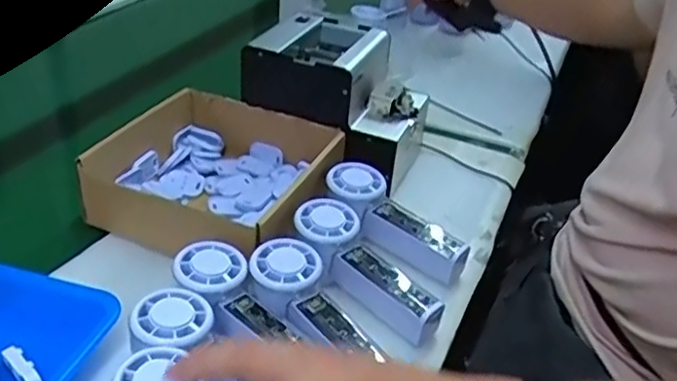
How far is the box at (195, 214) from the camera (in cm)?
65.5
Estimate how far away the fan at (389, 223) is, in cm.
62.8
